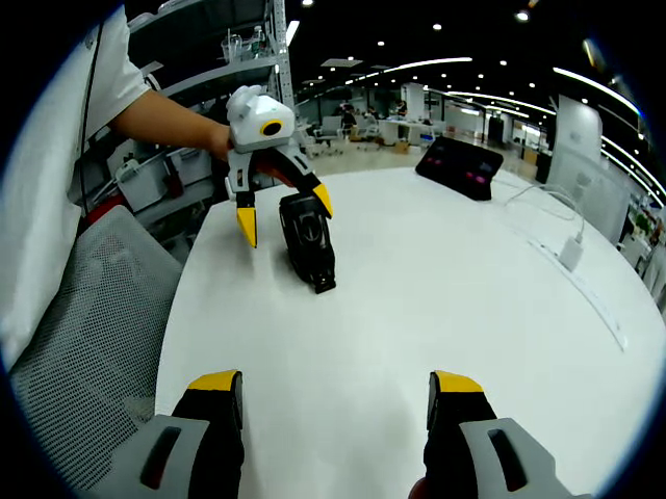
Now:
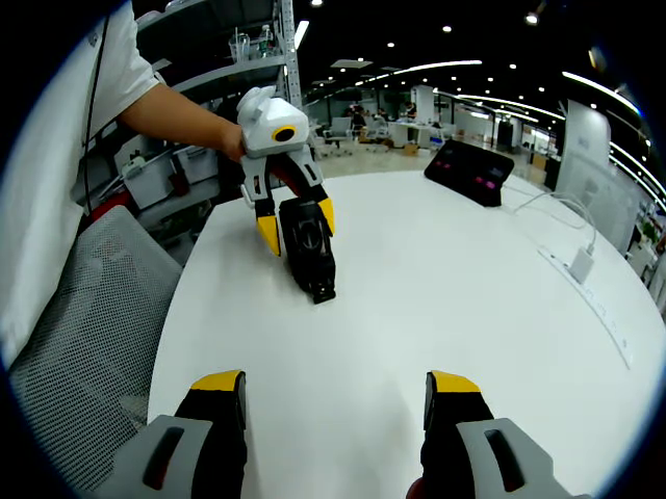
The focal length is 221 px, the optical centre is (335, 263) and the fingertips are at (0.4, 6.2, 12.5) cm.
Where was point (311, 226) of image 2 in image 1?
[311, 219]
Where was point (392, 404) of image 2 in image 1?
[391, 401]
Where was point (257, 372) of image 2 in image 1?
[256, 370]
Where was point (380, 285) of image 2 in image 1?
[377, 276]
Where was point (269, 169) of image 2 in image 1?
[256, 164]
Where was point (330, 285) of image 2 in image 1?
[330, 275]
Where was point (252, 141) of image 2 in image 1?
[240, 137]
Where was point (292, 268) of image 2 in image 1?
[293, 260]
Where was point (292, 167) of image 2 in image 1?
[282, 161]
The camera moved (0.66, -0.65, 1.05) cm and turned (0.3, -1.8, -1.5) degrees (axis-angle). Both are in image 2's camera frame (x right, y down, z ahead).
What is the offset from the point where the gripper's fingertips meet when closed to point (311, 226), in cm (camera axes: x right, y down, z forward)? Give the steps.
In image 1: (311, 219)
Lens distortion: small
Corrected for the turn = (311, 219) rotated by (-0.3, 1.8, 1.5) degrees = (319, 220)
Shift in x = 319 − 311 = 8 px, too small to triangulate
Depth ≈ 21.9 cm
Right of the camera = (x − centre x) × depth ÷ focal length = (311 − 335) × 21.9 ÷ 221 = -2.4 cm
Down from the camera = (y − centre y) × depth ÷ focal length = (226 − 263) × 21.9 ÷ 221 = -3.7 cm
From the fingertips = (right, down, depth) − fingertips = (-2.4, -3.7, 21.9) − (0.4, 6.2, 12.5) = (-2.8, -9.9, 9.4) cm
Is that point where the fingertips would close? no
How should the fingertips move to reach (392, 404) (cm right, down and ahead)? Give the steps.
In image 1: (391, 401)
Lens distortion: too large to triangulate
Depth ≈ 14.1 cm
Right of the camera ≈ 4.4 cm
Down from the camera ≈ 10.9 cm
From the fingertips = (right, down, depth) − fingertips = (4.4, 10.9, 14.1) − (0.4, 6.2, 12.5) = (4.0, 4.7, 1.6) cm
Is that point where the fingertips would close? no
